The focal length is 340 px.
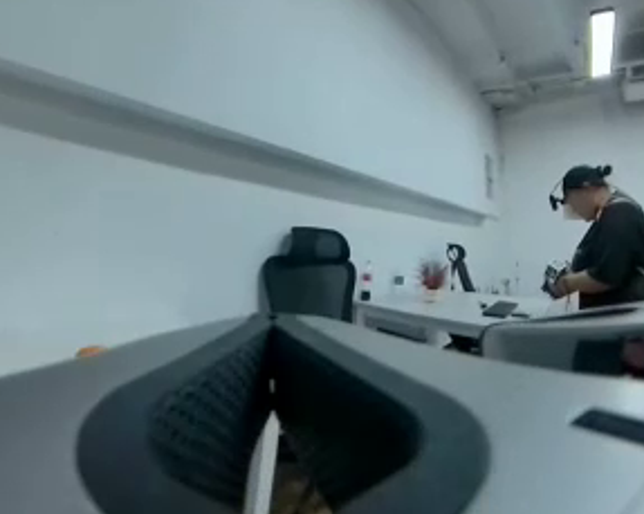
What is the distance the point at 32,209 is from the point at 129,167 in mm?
341

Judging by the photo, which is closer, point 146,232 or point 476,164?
point 146,232

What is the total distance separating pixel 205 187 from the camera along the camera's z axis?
1.243 m

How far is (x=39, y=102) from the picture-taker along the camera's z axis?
2.402 feet

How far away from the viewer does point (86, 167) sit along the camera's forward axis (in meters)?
0.890

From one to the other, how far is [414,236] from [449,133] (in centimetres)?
105.2

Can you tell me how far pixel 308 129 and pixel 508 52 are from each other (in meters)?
3.345

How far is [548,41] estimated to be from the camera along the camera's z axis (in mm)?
2918

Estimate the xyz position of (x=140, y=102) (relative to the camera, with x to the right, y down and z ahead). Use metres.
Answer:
(-0.553, -0.445, 0.854)

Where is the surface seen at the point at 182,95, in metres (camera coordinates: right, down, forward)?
(-0.457, -0.513, 0.955)

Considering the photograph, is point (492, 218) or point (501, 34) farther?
point (492, 218)

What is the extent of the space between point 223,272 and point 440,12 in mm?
2816

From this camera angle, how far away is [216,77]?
1.039 metres

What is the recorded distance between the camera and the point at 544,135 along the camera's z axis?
13.575 ft

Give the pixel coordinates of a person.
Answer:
(611,243)

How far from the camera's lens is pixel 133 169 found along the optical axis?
1.012 metres

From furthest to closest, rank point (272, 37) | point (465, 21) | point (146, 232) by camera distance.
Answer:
point (465, 21) > point (272, 37) > point (146, 232)

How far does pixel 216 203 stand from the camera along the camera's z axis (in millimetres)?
1294
